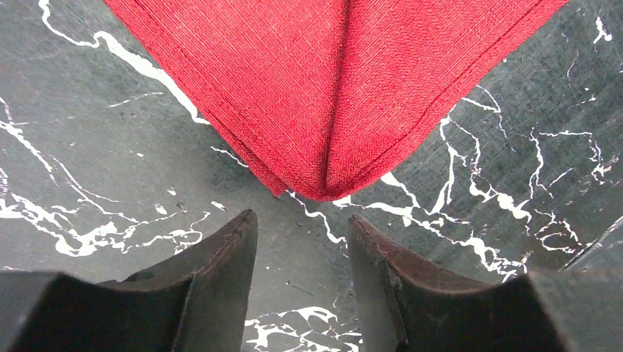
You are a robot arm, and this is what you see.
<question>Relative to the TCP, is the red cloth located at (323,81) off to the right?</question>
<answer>yes</answer>
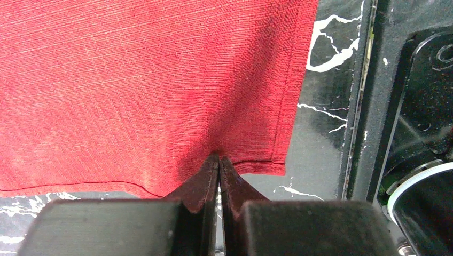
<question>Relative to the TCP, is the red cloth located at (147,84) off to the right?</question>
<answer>no</answer>
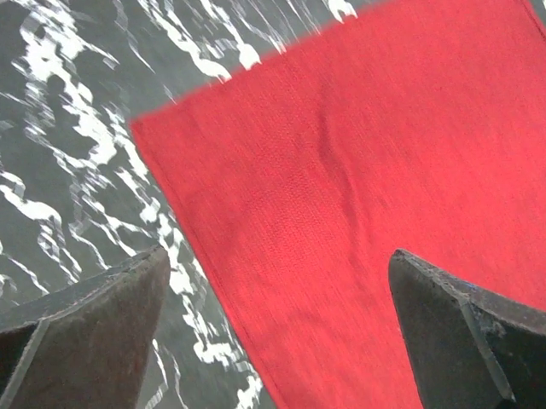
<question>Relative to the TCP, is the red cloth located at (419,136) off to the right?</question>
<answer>yes</answer>
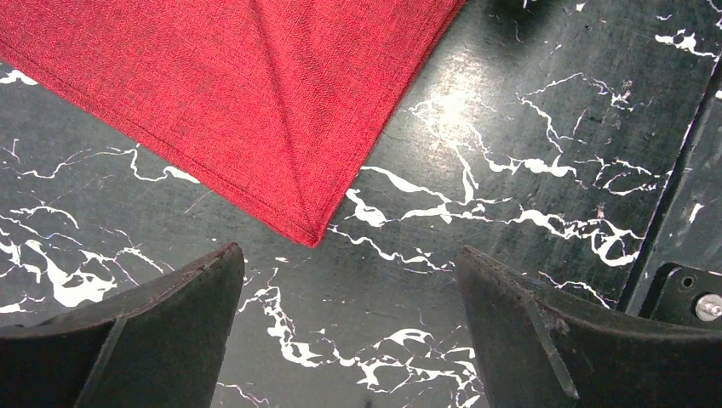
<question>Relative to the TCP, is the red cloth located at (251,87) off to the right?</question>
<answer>no</answer>
